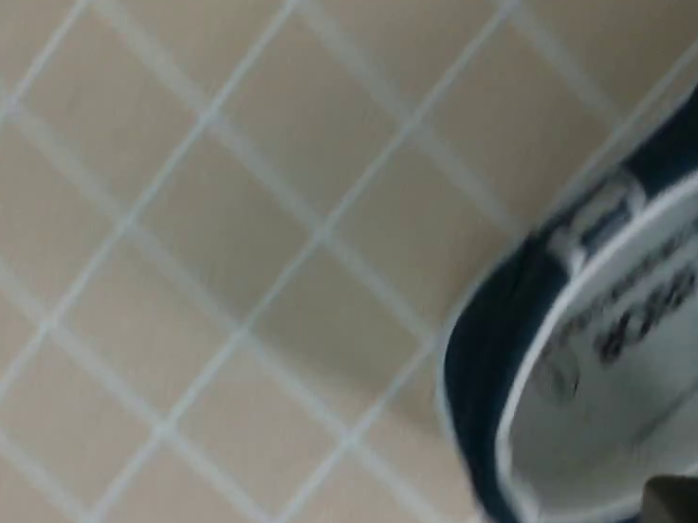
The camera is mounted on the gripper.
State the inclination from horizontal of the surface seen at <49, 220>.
0 degrees.

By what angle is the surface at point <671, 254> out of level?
8 degrees.

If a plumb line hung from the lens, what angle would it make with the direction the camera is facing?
7 degrees.

